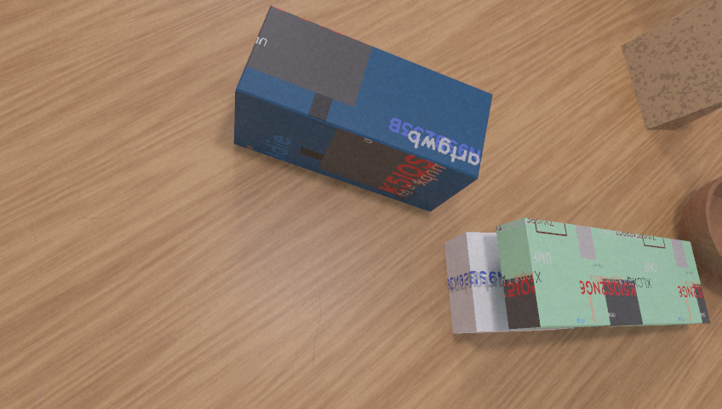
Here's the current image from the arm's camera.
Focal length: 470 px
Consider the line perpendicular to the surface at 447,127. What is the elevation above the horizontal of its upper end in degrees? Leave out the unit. 90
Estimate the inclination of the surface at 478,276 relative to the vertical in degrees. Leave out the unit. 90
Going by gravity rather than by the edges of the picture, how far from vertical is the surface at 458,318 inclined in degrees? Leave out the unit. 0
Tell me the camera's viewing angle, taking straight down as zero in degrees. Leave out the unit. 23
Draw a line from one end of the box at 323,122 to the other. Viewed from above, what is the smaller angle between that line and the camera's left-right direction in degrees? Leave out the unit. 15
